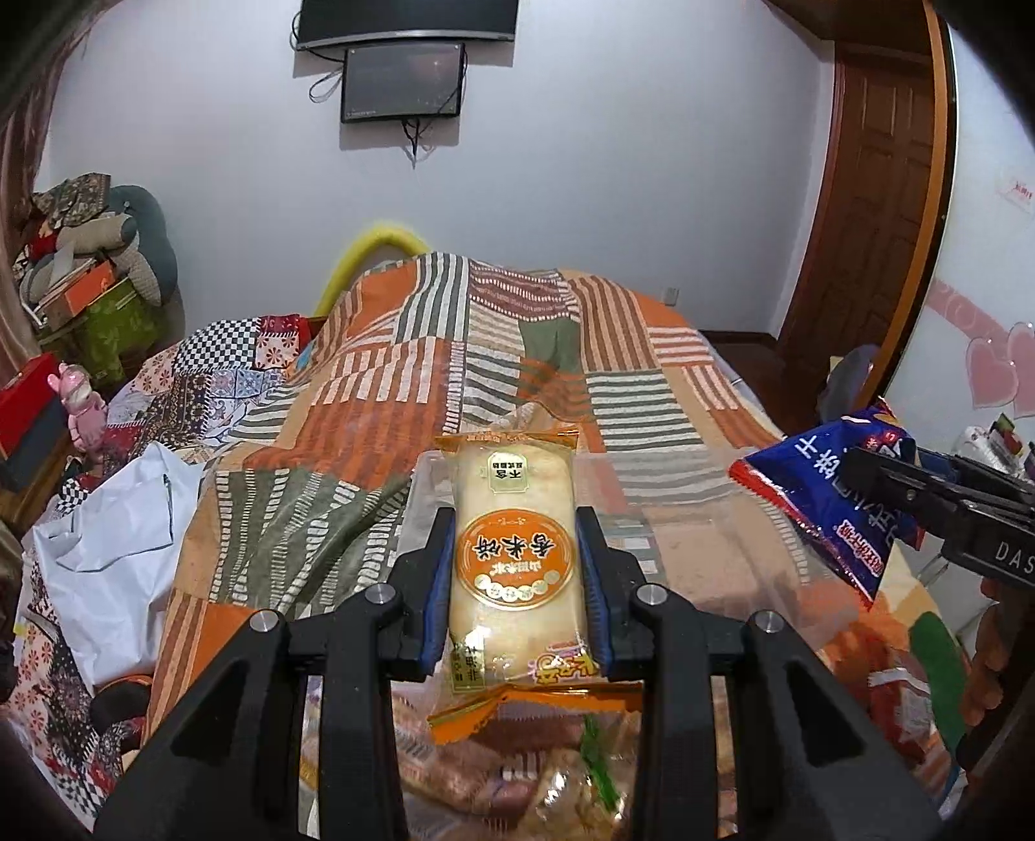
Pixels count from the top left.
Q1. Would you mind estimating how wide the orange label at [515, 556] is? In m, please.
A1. About 0.030m.

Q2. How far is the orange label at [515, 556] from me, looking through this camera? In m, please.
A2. Roughly 0.096m from the viewpoint.

